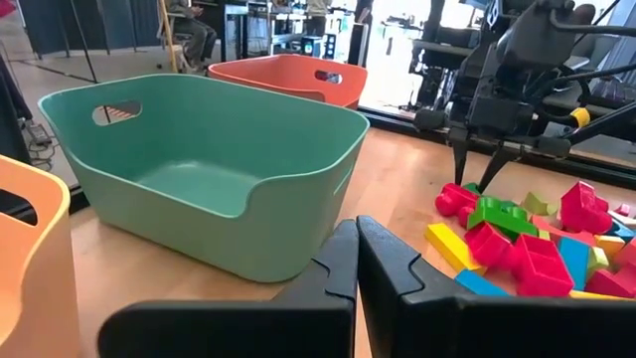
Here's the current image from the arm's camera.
Prompt: Estimate the camera's range to the spot at pixel (556, 261). Measure in centimeters.
Response: 29.2 centimeters

Prompt: Out of the spot at pixel (166, 204) and the spot at pixel (336, 115), which is closer in?
Response: the spot at pixel (166, 204)

Prompt: How far does the camera sit from the spot at pixel (54, 86) in centimeters?
Response: 315.0 centimeters

Prompt: Depth reading at the spot at pixel (518, 127) in centimeters?
Response: 37.9 centimeters

Prompt: Does the spot at pixel (584, 259) fall at a range of less than 60 centimeters from the camera?
Response: yes

Prompt: Calculate the distance from the spot at pixel (14, 212) to the spot at pixel (518, 127). Measure in centimeters.
Response: 53.6 centimeters

Prompt: how far away is the spot at pixel (14, 212) from the camera in this shot
Measure in centimeters.
Response: 29.9 centimeters

Prompt: Determine the distance from the spot at pixel (556, 261) to the spot at pixel (336, 115). Measure in centimeters.
Response: 25.7 centimeters

